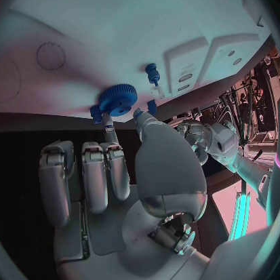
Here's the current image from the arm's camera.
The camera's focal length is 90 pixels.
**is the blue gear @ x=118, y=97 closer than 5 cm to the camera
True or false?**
false

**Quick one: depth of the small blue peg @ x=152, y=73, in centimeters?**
about 9.3 cm

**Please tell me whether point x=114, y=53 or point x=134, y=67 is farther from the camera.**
point x=134, y=67

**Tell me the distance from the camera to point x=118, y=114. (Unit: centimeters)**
about 14.5 cm

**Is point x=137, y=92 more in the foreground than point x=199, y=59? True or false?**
false

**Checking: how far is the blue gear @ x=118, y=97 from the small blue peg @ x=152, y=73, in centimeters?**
about 5.1 cm

